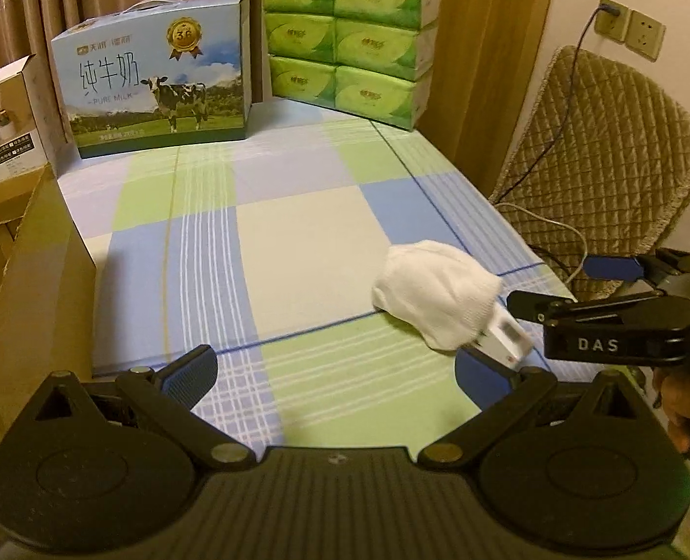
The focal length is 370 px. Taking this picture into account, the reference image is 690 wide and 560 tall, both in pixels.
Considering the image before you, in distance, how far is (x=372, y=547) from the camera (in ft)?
0.14

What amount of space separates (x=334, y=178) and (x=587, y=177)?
1.847 feet

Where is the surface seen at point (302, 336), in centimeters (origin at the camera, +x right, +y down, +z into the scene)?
(-3.4, 4.5, 28.6)

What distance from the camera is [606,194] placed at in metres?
0.59

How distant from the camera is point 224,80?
1.314 feet

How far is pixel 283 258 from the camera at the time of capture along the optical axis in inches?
13.31

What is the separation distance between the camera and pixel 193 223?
36.0 cm

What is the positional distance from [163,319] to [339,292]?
155 mm

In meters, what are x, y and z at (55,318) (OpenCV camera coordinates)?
(-0.203, 0.031, 0.196)

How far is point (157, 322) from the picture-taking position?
28.0 centimetres

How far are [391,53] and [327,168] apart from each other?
7.80 inches

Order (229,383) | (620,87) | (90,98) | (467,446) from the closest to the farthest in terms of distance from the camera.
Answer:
(467,446)
(229,383)
(90,98)
(620,87)

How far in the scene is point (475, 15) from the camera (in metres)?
0.56

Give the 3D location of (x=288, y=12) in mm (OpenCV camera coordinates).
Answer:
(-86, -409, 446)

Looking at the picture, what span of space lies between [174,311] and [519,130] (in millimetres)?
897

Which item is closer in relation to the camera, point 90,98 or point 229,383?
point 229,383

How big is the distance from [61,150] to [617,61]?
1026mm

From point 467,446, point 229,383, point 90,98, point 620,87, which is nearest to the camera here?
point 467,446

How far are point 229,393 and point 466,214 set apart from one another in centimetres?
31.1

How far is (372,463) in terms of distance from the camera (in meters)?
0.06

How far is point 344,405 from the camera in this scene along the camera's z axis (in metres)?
0.25

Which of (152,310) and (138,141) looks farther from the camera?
(138,141)

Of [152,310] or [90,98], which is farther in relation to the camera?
[90,98]
